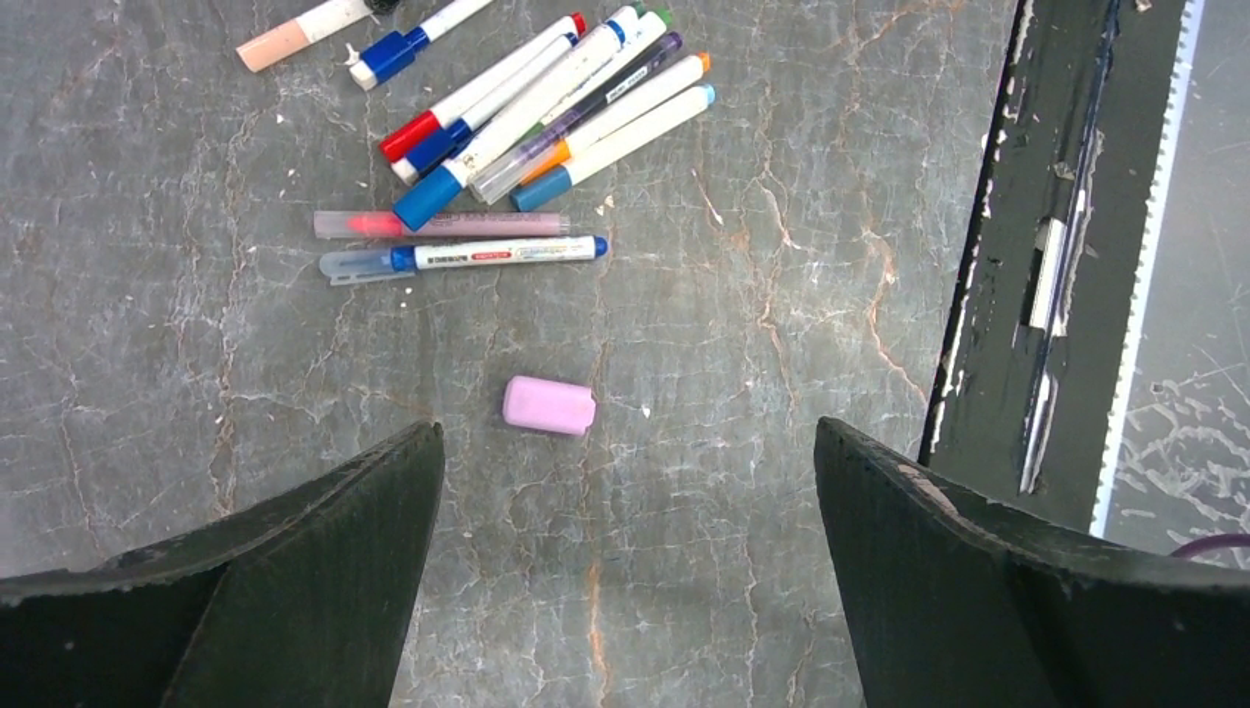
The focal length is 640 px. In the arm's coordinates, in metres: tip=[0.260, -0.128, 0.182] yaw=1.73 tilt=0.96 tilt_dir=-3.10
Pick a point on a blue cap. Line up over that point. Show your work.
Blue cap: pixel (553, 183)
Spot straight below the gripper: (576, 419)
Error right in the image ≈ -0.010 m
Error up in the image ≈ 0.116 m
Image right, in the arm's axes = (cos(yaw), sin(yaw)) = (cos(1.73), sin(1.73)) = (-0.159, 0.987)
Image up, in the arm's axes = (-sin(yaw), cos(yaw)) = (-0.987, -0.159)
Move = error right * image right + error up * image up = -0.010 * (-0.159, 0.987) + 0.116 * (-0.987, -0.159) = (-0.113, -0.028) m
Target = tip + move = (0.260, -0.128) + (-0.113, -0.028) = (0.147, -0.156) m
Distance to move = sqrt((-0.113)^2 + (-0.028)^2) = 0.116 m
Lined up already (within 0.02 m)? 0.116 >= 0.02, so no
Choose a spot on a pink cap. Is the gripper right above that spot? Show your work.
Pink cap: pixel (549, 406)
Spot straight below the gripper: (576, 419)
Error right in the image ≈ -0.012 m
Error up in the image ≈ 0.006 m
Image right, in the arm's axes = (cos(yaw), sin(yaw)) = (cos(1.73), sin(1.73)) = (-0.159, 0.987)
Image up, in the arm's axes = (-sin(yaw), cos(yaw)) = (-0.987, -0.159)
Move = error right * image right + error up * image up = -0.012 * (-0.159, 0.987) + 0.006 * (-0.987, -0.159) = (-0.004, -0.013) m
Target = tip + move = (0.260, -0.128) + (-0.004, -0.013) = (0.256, -0.141) m
Distance to move = sqrt((-0.004)^2 + (-0.013)^2) = 0.014 m
Lined up (within 0.02 m)? 0.014 < 0.02, so yes
